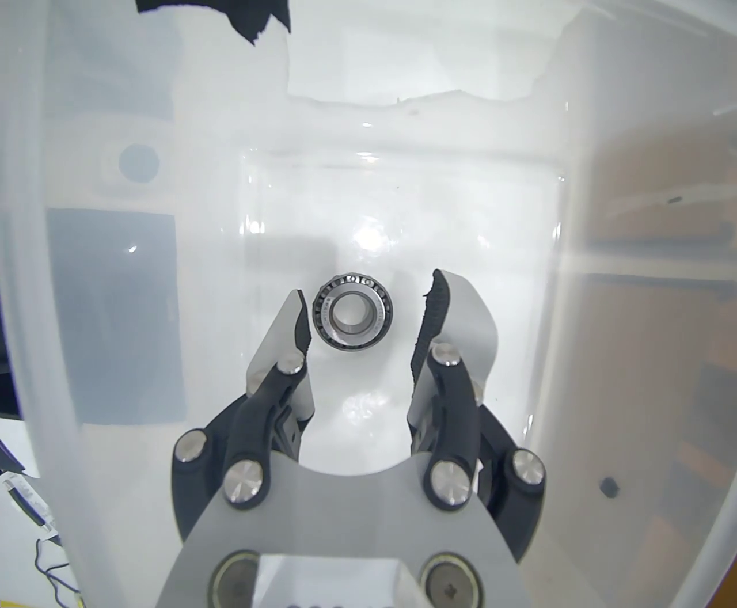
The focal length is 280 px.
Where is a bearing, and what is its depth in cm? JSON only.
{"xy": [353, 313], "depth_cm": 13.9}
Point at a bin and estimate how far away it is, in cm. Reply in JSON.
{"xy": [634, 288], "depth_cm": 10.7}
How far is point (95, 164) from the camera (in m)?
0.13
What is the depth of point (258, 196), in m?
0.13
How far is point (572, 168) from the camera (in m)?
0.13
